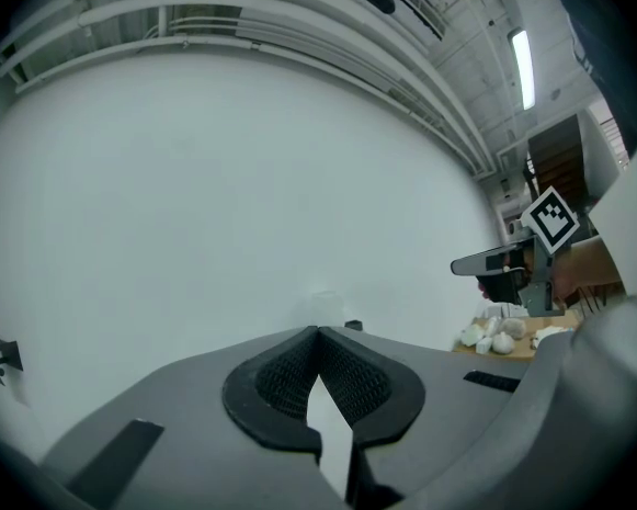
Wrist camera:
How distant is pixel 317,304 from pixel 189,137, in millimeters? 647 millimeters.
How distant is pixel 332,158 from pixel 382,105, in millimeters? 1152 millimeters.
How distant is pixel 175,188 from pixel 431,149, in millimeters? 2117 millimeters.
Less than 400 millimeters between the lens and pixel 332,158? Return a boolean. False
